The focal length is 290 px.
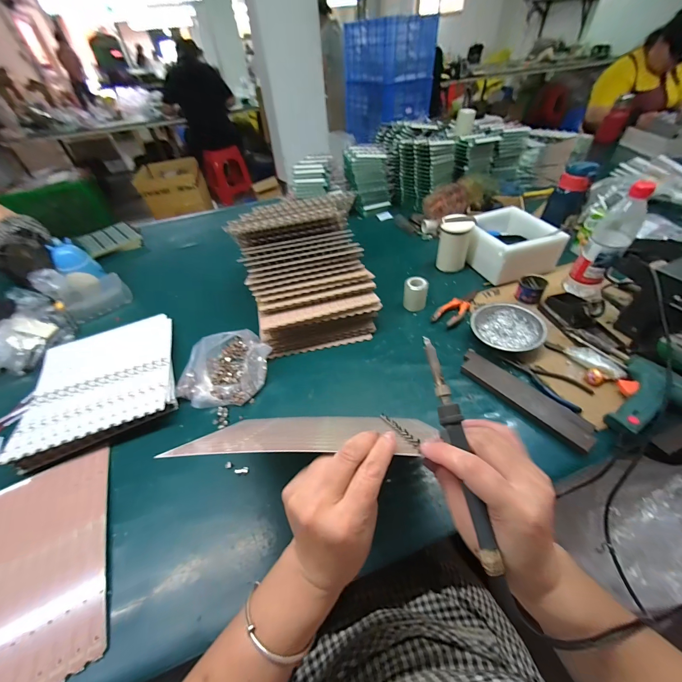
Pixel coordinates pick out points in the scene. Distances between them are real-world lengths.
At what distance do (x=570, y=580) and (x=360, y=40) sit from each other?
2.69m

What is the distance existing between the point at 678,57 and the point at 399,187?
5.712 ft

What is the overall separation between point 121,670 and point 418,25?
8.887 ft

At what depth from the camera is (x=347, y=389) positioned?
0.55 m

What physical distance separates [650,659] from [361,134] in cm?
268.9

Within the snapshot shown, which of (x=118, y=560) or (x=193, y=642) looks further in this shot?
(x=118, y=560)

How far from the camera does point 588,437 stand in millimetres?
428

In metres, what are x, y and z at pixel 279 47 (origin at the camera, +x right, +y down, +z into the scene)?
(-0.362, -1.727, 1.719)

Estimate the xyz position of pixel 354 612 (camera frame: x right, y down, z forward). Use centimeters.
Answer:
(1.9, 37.0, 39.9)

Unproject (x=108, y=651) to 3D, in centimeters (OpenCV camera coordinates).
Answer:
(-25.2, 33.6, 31.7)

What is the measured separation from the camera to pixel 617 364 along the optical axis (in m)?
0.50

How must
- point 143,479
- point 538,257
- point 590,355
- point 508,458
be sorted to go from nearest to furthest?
point 508,458, point 143,479, point 590,355, point 538,257

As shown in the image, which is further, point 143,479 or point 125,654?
point 143,479

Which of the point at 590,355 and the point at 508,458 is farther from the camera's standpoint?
the point at 590,355

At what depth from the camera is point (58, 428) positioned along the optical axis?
48.7 centimetres

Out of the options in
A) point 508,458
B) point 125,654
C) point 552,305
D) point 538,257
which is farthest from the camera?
point 538,257

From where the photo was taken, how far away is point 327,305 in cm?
59.7

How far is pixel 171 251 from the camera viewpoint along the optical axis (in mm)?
952

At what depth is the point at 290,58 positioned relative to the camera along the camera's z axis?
5.804 ft

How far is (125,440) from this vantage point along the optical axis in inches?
19.68

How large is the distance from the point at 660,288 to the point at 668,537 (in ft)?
1.37

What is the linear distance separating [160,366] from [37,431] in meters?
0.20

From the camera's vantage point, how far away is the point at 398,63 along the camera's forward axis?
1.83 meters
